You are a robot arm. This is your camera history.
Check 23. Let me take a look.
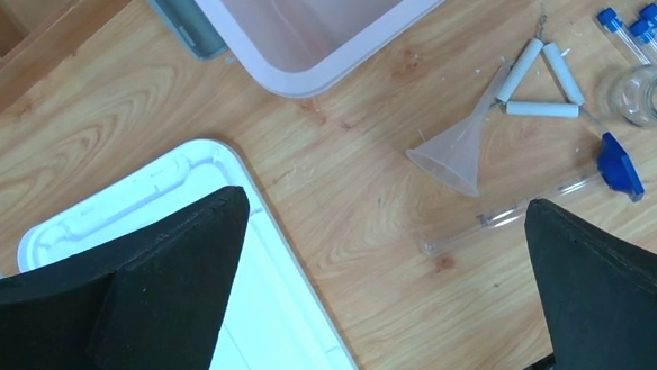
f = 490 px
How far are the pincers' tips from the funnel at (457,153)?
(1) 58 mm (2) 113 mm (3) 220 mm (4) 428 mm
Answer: 3
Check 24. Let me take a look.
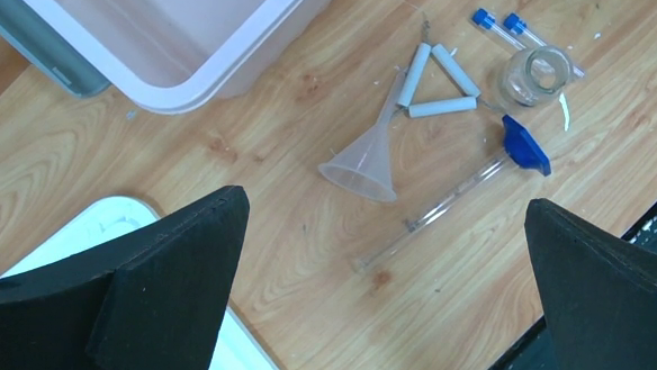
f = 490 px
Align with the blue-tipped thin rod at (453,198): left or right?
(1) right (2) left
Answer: 1
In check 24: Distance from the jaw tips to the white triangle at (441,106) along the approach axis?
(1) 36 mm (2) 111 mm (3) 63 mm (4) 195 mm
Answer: 4
